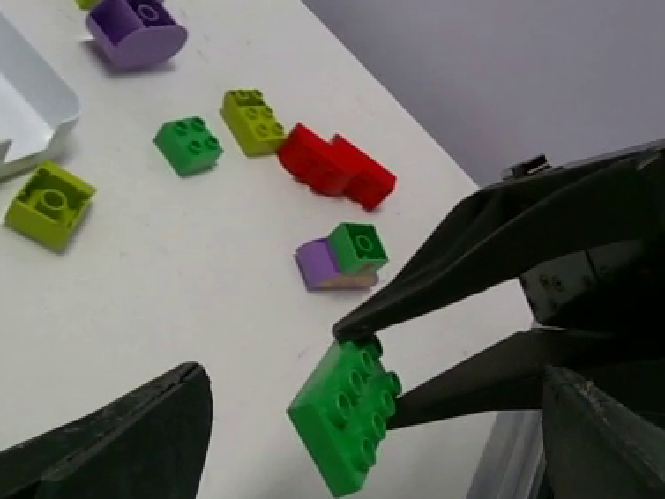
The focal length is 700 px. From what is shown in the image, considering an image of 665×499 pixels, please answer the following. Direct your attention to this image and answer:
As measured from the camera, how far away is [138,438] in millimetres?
111

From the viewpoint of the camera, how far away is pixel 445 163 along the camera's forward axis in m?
0.718

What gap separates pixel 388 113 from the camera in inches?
27.71

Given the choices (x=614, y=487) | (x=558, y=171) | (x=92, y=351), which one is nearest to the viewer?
(x=614, y=487)

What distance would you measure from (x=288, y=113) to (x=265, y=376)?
0.256 metres

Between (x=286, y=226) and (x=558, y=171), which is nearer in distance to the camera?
(x=558, y=171)

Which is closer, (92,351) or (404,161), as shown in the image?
(92,351)

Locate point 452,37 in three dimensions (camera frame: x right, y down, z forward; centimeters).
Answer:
(12.6, -22.0, 73.0)

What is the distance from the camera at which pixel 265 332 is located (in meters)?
0.454

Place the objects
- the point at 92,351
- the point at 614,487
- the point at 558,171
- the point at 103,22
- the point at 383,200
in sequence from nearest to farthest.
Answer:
the point at 614,487 < the point at 558,171 < the point at 92,351 < the point at 103,22 < the point at 383,200

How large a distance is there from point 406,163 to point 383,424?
1.560 feet

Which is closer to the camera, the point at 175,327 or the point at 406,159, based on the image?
the point at 175,327

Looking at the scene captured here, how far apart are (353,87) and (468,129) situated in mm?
152

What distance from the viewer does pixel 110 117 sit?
1.578ft

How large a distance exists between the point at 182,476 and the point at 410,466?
0.354 metres

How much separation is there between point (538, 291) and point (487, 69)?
515 mm

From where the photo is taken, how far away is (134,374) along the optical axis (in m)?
0.384

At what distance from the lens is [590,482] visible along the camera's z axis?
0.104 metres

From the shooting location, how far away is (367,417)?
0.217 metres

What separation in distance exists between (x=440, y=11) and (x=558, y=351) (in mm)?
567

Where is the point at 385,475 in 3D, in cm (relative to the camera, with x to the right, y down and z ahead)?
(3.5, 14.8, 44.5)

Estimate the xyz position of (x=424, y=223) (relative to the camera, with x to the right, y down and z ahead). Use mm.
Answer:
(85, -24, 635)

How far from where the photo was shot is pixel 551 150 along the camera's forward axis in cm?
73.8
